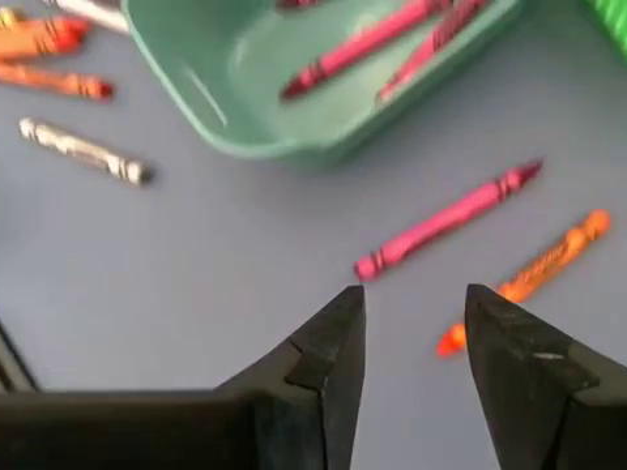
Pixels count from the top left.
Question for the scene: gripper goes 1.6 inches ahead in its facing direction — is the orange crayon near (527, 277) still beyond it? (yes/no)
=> Yes.
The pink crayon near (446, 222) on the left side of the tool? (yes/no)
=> No.
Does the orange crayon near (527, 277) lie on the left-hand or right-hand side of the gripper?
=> right
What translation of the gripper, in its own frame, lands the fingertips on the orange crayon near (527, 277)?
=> Right: 2.0 inches, down: 0.9 inches and forward: 2.4 inches.
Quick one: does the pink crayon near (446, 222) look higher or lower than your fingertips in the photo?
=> Higher.
